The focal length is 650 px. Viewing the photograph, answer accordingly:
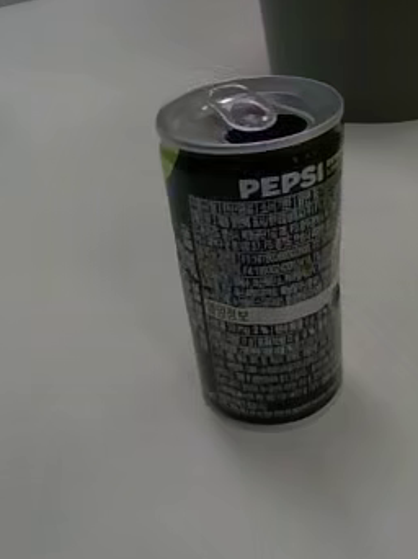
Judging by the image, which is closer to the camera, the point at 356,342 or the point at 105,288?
the point at 356,342

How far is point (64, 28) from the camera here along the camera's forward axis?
0.735 meters

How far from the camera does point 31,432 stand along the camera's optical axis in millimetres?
220

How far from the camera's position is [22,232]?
34.4 centimetres

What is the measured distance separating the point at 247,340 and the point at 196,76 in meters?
0.399

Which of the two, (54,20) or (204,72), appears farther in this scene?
(54,20)

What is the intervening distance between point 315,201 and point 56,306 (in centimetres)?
14.9

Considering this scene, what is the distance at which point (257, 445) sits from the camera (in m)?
0.208

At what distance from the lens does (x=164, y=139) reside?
0.174m

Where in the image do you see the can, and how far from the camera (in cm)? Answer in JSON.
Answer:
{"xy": [255, 250], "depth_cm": 17.7}

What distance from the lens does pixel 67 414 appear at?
227 mm

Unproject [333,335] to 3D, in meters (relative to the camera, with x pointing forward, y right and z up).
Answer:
(0.211, 0.041, -0.019)

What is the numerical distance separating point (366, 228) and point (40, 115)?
298 mm

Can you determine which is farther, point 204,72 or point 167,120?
point 204,72

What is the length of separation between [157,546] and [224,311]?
2.77 inches

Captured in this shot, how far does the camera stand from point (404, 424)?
0.212 metres

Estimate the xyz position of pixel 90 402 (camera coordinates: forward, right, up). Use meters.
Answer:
(0.231, -0.043, -0.045)

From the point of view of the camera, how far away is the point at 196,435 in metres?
0.214
